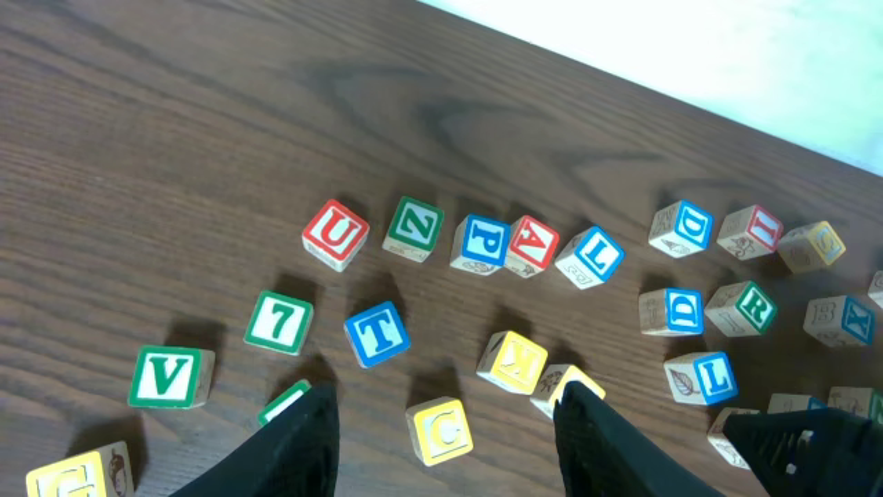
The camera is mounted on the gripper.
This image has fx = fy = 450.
[request] Copying the photo's arrangement of the small wooden cube seen at (93, 475) and the yellow-faced cube seen at (436, 416) onto a shelf, which side would the yellow-faced cube seen at (436, 416) occupy, left or right?
[reply] right
[request] If someone blew on the small wooden cube seen at (93, 475) from the side facing away from the middle of the photo, which way would it drift in the image, left or right?
[reply] right
